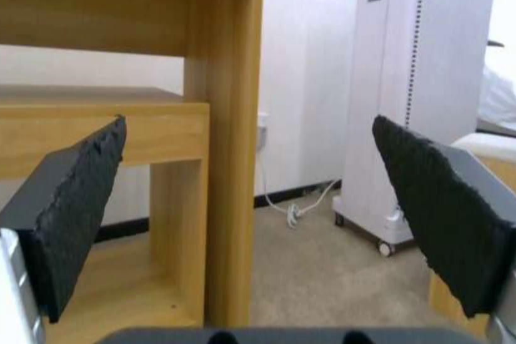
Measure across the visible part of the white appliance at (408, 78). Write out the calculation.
Actual size ≈ 55.6 cm
Opposite edges: (351, 72), (481, 87)
Apparent size = √((481 − 351)² + (87 − 72)²) = 131 px
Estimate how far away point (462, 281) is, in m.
0.083
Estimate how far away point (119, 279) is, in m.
0.858
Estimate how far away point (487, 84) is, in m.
1.813
